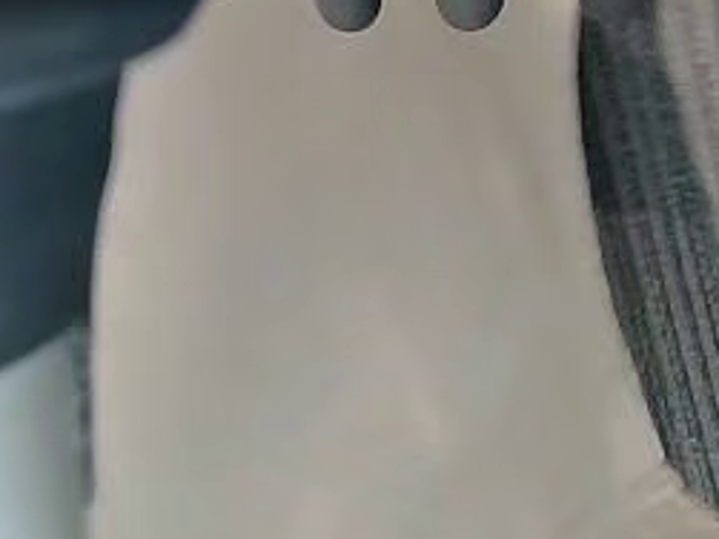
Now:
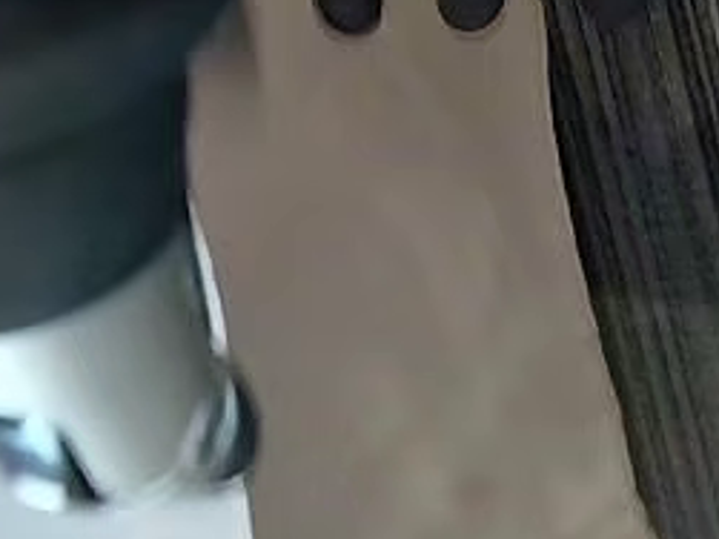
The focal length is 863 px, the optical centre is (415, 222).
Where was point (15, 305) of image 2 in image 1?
on the gripper
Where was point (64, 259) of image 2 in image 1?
on the gripper
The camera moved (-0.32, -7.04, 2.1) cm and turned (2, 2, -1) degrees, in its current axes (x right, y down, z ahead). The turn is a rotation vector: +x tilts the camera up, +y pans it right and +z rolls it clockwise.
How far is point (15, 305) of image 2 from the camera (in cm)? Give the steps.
Same point in image 1: it moves with the camera, so can't triangulate
Estimated depth ≈ 8.1 cm
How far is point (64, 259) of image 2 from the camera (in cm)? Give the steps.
Same point in image 1: it moves with the camera, so can't triangulate
Estimated depth ≈ 7.8 cm
